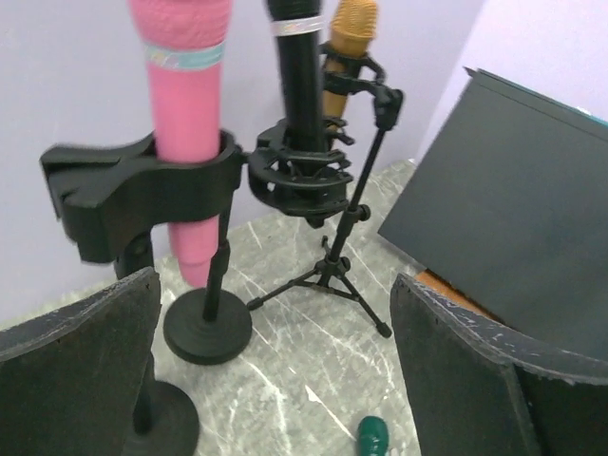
i need the depth for the point at x=64, y=69
=> Roughly 14.5 inches
Find the distance between the point at x=498, y=163 and the camera.
=> Roughly 23.4 inches
How far away does the point at x=211, y=188 sit from the point where this was shot?
=> Roughly 8.8 inches
How much farther away does the point at x=510, y=264 sit than the point at x=353, y=209?
=> Roughly 3.5 inches
Given the point at x=381, y=410 and the point at x=280, y=180, return the one closer to the camera.
=> The point at x=280, y=180
What's the distance between the point at x=64, y=69 and the point at x=211, y=188?
=> Roughly 10.1 inches
